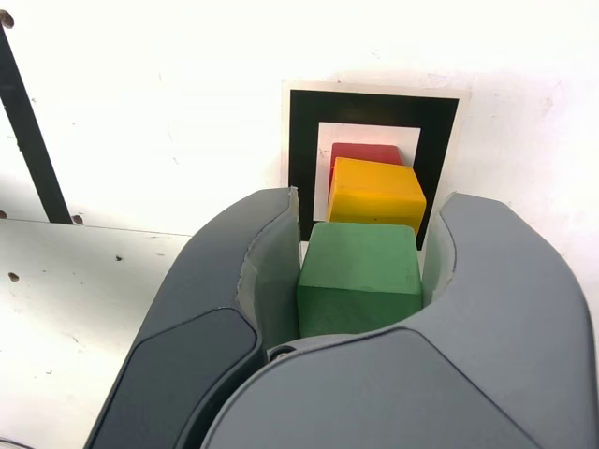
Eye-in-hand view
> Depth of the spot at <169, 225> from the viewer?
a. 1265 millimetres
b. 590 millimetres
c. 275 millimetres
c.
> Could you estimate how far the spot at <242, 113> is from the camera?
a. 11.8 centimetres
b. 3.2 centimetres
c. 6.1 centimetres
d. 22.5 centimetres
d.
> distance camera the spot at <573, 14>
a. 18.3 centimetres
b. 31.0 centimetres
a.
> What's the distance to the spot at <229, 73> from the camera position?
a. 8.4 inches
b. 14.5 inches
a.
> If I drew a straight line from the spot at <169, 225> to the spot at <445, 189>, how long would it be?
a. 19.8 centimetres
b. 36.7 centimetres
a.
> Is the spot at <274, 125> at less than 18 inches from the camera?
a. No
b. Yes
b.
